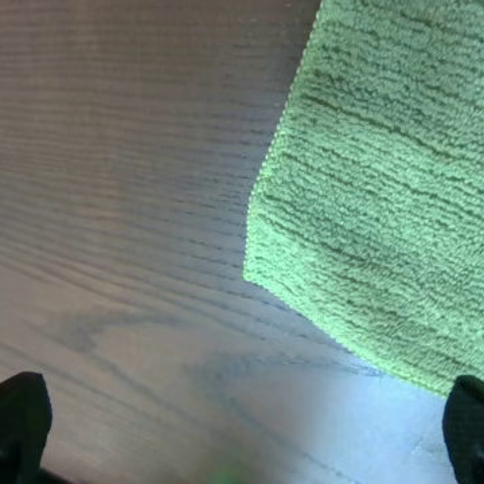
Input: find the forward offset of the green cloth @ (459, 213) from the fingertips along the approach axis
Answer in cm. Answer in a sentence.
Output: The along-axis distance from the fingertips to the green cloth @ (459, 213) works out to 5.5 cm.
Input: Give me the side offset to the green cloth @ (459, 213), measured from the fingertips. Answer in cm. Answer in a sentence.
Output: Taken left-right from the claw, the green cloth @ (459, 213) is located 6.8 cm right.
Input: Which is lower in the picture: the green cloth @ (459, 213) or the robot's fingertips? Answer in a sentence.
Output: The robot's fingertips are lower in the picture.
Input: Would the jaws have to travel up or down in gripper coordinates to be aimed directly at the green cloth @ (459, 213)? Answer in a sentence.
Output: To aim directly at the green cloth @ (459, 213), the end effector must shift, in its own frame, up.
